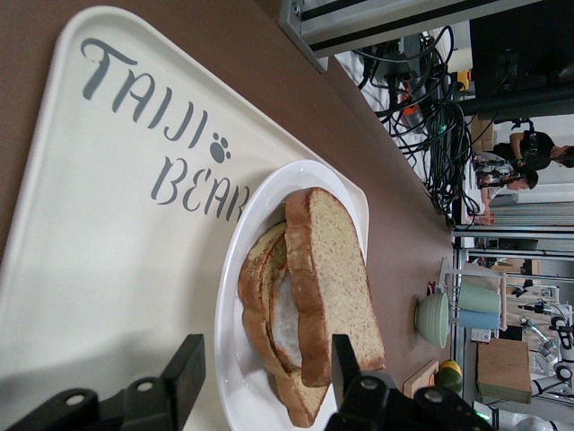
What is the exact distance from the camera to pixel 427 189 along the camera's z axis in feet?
2.990

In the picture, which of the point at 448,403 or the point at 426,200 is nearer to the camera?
the point at 448,403

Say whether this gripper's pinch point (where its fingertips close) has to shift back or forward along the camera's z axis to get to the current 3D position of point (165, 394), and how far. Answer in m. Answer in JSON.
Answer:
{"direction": "back", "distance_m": 0.055}

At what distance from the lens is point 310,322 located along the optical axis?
0.211 m

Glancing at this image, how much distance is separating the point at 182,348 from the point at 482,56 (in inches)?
36.28

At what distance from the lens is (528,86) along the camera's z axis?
2.680 feet

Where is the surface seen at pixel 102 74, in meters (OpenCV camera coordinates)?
(-0.089, -0.069, 0.164)

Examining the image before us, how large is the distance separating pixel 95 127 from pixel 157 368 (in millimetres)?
128

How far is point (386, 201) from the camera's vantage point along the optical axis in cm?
57.0

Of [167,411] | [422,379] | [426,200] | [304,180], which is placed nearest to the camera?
[167,411]

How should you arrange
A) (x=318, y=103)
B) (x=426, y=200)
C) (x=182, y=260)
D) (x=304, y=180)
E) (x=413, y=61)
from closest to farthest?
(x=182, y=260)
(x=304, y=180)
(x=318, y=103)
(x=413, y=61)
(x=426, y=200)

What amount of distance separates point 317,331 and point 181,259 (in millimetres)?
91

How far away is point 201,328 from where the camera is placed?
21.6 centimetres

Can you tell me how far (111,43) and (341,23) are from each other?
20.6 centimetres

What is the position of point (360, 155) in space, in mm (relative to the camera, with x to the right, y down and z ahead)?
(96, -86, 469)

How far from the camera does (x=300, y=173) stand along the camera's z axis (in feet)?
0.845

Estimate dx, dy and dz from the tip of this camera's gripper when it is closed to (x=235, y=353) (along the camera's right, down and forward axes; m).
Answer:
(-0.023, 0.019, 0.047)

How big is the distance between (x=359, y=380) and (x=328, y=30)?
0.295 m

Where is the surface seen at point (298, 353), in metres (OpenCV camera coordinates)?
(0.005, 0.088, 0.228)

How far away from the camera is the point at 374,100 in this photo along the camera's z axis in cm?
53.3

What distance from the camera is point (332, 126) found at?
388 millimetres

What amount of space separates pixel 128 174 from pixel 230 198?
0.077m

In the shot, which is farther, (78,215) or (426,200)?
(426,200)

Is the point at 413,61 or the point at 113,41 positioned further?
the point at 413,61

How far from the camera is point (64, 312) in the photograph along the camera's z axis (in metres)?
0.149

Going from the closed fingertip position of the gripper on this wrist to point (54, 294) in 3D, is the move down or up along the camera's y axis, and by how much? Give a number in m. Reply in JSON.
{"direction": "up", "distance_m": 0.031}

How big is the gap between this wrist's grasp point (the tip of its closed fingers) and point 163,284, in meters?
0.071
